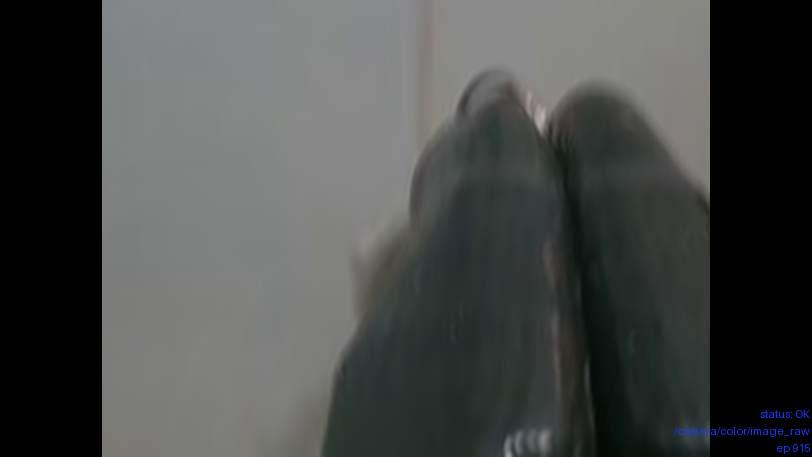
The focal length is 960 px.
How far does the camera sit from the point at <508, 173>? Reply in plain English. About 7.3 cm from the camera.
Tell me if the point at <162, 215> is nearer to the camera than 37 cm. no
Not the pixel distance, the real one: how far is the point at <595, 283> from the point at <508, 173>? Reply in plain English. The distance is about 1.1 cm.
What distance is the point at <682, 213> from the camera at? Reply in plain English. Its depth is about 7.1 cm.
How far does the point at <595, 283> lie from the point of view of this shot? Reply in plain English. About 6.7 cm from the camera.
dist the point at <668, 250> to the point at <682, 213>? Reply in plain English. Looks like 0.5 cm.
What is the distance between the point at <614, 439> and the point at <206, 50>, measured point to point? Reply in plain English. 51.5 cm or so.
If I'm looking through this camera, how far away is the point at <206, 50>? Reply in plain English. It's about 54.5 cm away.
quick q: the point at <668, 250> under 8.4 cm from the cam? yes
